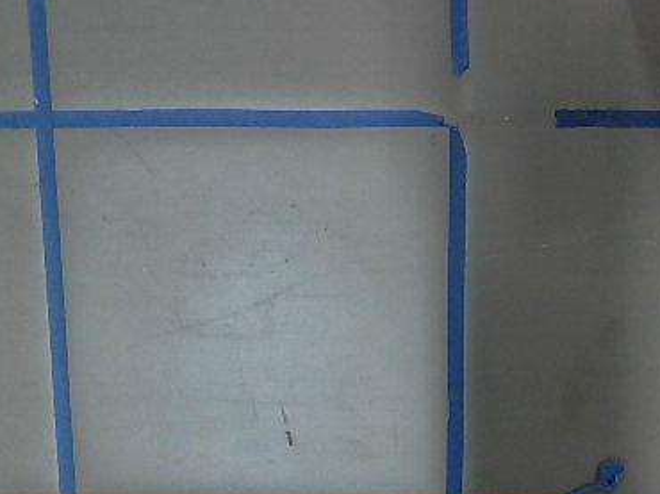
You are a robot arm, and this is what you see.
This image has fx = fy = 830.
From the viewpoint of this photo, pixel (555, 139) is 0.470 m away.
Going straight from pixel (448, 32) to pixel (643, 452) covers 0.278 m.
The estimated depth of pixel (448, 32) from the camera is 0.468 m.
The depth of pixel (197, 220) is 0.499 m.
The camera sees pixel (528, 43) at a depth of 0.464 m.
